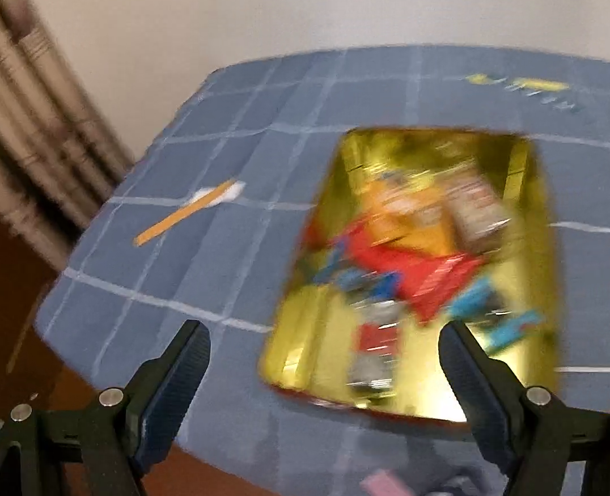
Taking depth into account, what's the distance between the surface at (297,406) and the gold tin at (536,255) in mm? Answer: 210 millimetres
Taking depth into account, what's the distance between the surface at (243,486) and the surface at (68,276) in mm? Answer: 589 millimetres
Taking depth into account, what's the distance between the surface at (118,412) and the surface at (482,59) in mm? Answer: 564 millimetres
Taking depth into account, what's the distance between the surface at (493,466) and the surface at (103,208) in mm? Answer: 535 millimetres
The gold tin at (536,255) or the surface at (68,276): which one is farther away from the camera? Answer: the surface at (68,276)
which one closer to camera, the surface at (243,486) or the surface at (297,406)? Answer: the surface at (297,406)
Seen from the camera, which is farther off, the surface at (482,59) or the surface at (118,412)? Answer: the surface at (482,59)
